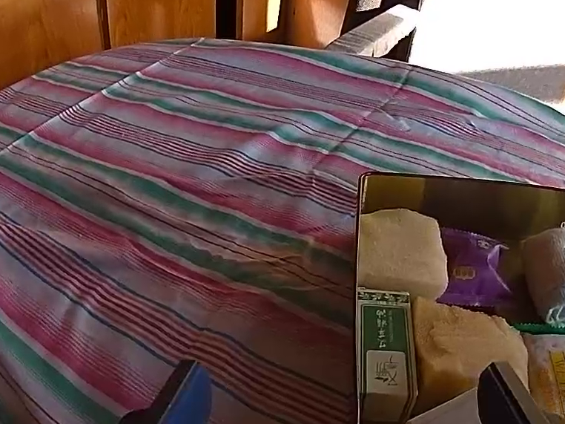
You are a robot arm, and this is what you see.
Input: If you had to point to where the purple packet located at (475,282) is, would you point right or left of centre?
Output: right
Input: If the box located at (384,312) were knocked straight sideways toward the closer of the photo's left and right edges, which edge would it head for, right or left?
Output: right
